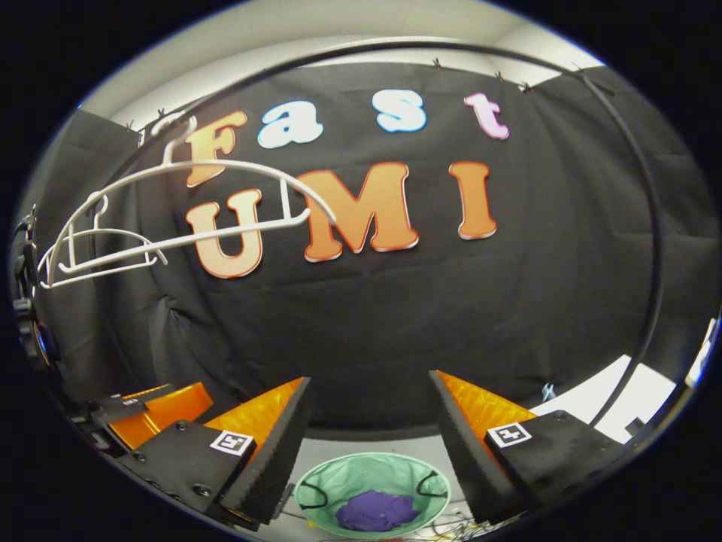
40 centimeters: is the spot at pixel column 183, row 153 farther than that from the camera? Yep
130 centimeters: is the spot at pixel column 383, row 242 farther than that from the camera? Nope
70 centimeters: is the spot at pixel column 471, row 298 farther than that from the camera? Yep
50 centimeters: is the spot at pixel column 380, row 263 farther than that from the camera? Yep
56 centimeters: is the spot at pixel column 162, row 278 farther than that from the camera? Yep
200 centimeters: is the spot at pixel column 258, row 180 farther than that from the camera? Nope
